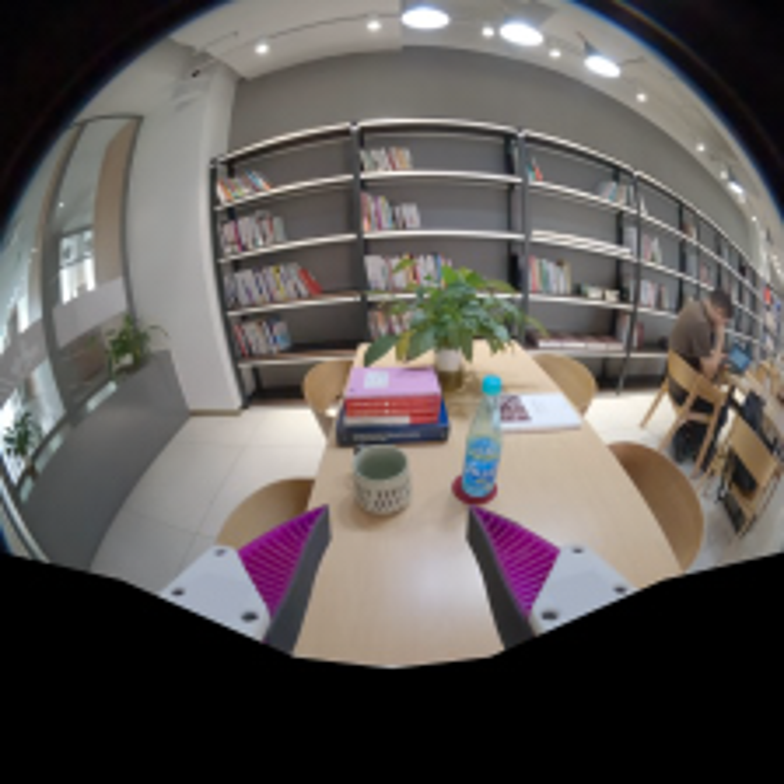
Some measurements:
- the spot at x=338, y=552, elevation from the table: 0.0 centimetres.
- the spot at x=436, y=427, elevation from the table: 4.5 centimetres.
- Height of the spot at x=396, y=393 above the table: 12.1 centimetres.
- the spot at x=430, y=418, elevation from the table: 6.2 centimetres.
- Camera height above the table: 43.2 centimetres.
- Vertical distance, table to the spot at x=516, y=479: 0.0 centimetres.
